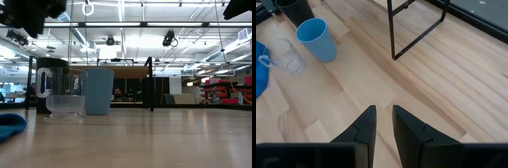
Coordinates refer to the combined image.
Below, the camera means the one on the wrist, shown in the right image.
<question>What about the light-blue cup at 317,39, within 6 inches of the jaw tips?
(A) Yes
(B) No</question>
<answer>B</answer>
